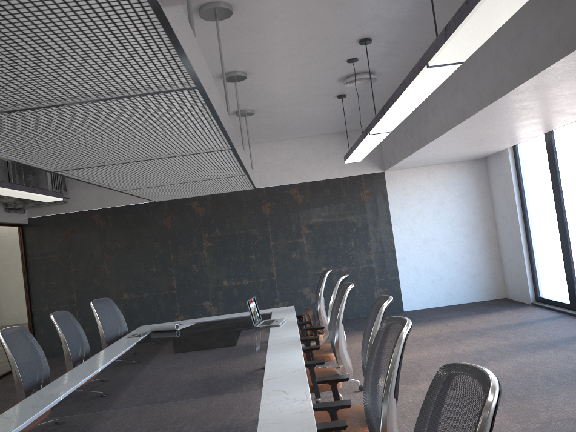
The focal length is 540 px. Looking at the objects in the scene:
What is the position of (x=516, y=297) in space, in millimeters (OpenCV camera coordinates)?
(3922, 1390, 9230)

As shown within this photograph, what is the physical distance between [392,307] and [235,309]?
110 inches

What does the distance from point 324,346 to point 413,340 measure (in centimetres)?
230

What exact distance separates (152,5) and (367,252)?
8496 millimetres

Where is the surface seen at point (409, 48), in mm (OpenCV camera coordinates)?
(1243, -1715, 5509)

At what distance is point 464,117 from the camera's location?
548cm

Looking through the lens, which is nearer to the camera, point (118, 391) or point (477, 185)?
point (118, 391)

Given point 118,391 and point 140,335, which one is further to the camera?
point 140,335

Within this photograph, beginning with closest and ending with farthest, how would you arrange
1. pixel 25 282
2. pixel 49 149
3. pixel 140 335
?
pixel 49 149
pixel 140 335
pixel 25 282

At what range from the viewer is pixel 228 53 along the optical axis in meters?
4.94

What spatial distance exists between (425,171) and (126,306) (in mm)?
5913

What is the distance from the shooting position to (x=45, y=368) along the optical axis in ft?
14.8

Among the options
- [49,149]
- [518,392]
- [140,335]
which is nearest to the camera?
[49,149]

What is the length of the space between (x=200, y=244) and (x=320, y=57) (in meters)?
5.10

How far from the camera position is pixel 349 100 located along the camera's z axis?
7388mm

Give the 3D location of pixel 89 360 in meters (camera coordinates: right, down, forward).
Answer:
(-1.74, 1.27, 4.71)

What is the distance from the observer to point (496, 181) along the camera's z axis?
9.45 meters

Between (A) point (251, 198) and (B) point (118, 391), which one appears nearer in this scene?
(B) point (118, 391)

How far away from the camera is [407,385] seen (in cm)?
530

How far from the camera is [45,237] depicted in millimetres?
9636

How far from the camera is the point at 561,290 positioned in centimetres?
790

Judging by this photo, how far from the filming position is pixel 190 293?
31.6ft

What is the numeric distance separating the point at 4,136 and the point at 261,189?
276 inches
